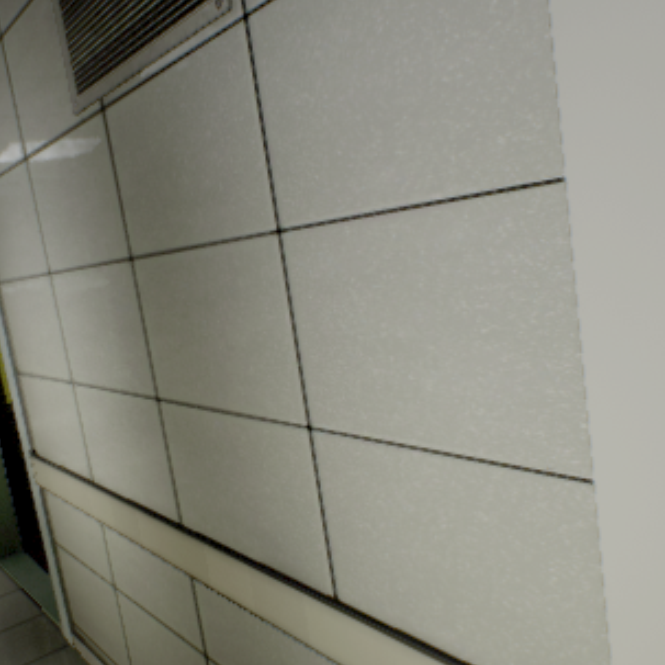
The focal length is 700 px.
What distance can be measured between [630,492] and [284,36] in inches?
43.6

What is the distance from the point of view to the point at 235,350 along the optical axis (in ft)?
6.31

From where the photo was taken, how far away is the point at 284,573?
192cm

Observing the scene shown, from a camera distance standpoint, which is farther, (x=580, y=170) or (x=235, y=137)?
(x=235, y=137)

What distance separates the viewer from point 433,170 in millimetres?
1319

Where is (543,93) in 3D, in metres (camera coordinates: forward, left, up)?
(1.14, -0.31, 0.36)

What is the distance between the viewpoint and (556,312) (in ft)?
3.94

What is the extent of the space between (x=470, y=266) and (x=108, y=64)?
138 centimetres

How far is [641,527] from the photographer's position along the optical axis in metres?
1.14

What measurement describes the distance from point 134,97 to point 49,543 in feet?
8.91

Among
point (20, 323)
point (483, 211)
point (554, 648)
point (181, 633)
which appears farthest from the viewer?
point (20, 323)

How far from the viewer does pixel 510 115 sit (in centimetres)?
119

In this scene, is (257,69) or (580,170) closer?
(580,170)

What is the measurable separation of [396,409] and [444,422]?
125 mm

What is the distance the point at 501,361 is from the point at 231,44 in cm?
98

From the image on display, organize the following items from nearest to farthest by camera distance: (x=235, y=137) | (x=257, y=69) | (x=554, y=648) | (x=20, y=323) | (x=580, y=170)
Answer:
(x=580, y=170), (x=554, y=648), (x=257, y=69), (x=235, y=137), (x=20, y=323)

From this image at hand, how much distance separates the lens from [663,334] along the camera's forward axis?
1.06 metres

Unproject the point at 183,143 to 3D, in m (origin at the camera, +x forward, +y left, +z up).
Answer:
(1.91, 0.42, 0.52)

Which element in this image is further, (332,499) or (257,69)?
(332,499)

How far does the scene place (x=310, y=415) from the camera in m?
1.74

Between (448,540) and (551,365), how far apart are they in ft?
1.53

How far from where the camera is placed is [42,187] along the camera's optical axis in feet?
9.00

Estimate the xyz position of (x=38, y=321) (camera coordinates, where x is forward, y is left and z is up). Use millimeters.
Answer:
(3134, 1392, 49)
